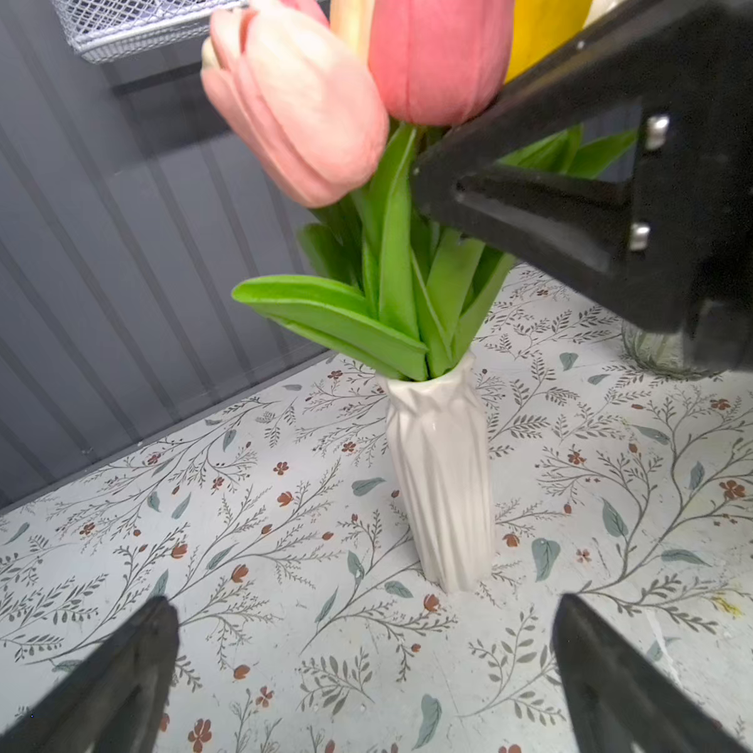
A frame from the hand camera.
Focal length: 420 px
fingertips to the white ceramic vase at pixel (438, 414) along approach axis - 12.5 cm.
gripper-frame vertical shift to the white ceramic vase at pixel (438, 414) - Down by 2.8 cm.
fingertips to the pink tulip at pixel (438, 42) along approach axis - 5.7 cm.
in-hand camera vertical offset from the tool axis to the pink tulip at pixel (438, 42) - Up by 10.8 cm.
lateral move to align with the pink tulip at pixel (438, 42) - Right by 1.8 cm.
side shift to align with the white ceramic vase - Right by 4.0 cm.
